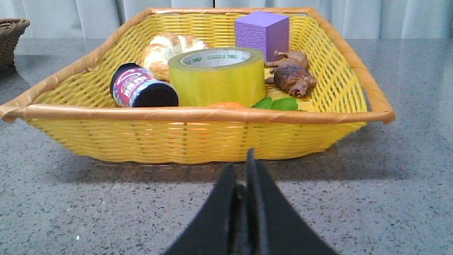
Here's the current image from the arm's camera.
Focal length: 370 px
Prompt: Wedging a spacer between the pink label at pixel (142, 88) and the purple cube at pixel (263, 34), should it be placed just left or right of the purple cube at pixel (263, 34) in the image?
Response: left

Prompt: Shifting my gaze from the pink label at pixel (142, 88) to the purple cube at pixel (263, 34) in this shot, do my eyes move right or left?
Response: right

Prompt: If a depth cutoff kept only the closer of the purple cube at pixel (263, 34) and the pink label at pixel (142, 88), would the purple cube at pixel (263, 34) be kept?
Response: no

